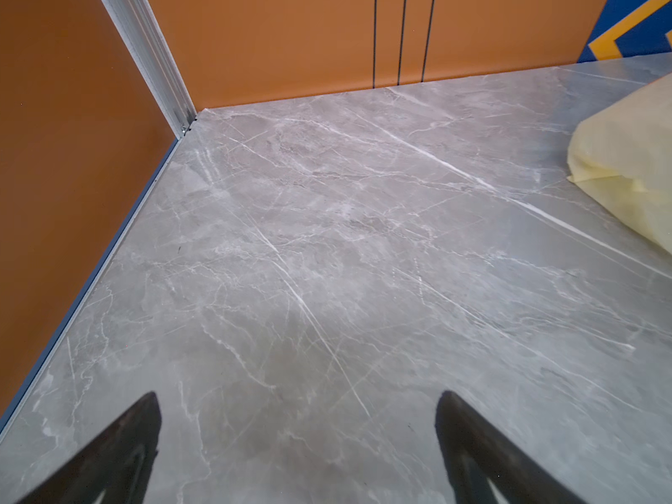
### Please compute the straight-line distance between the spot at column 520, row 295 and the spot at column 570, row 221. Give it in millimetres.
88 mm.

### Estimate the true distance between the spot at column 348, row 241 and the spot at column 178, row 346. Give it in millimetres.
171 mm.

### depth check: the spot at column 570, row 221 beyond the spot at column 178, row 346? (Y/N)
Y.

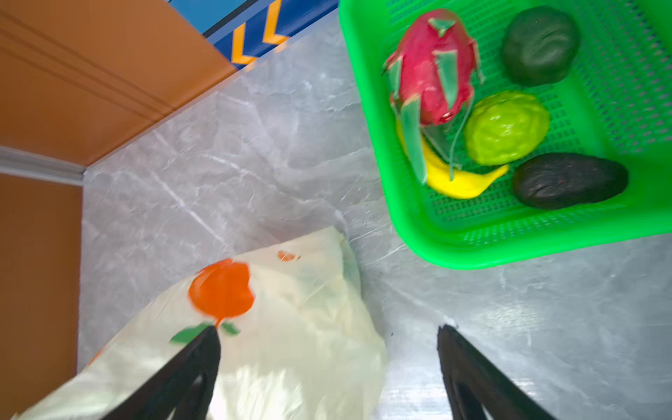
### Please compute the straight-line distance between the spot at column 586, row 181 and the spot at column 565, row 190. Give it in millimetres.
18 mm.

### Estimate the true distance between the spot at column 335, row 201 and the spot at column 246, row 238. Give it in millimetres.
182 mm.

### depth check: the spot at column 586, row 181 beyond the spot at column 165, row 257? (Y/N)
N.

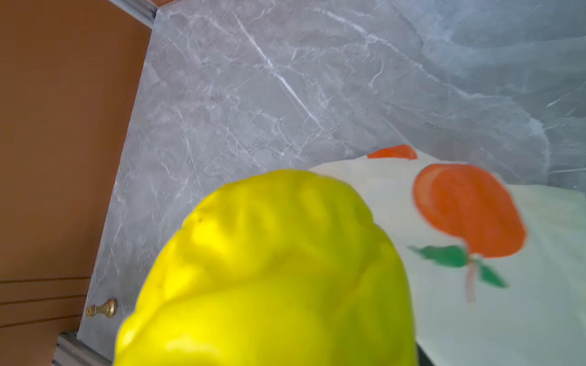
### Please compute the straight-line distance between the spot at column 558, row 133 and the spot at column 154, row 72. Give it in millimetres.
711 mm.

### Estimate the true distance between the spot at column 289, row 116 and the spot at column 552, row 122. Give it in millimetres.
302 mm.

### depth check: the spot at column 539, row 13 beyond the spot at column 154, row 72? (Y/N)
N.

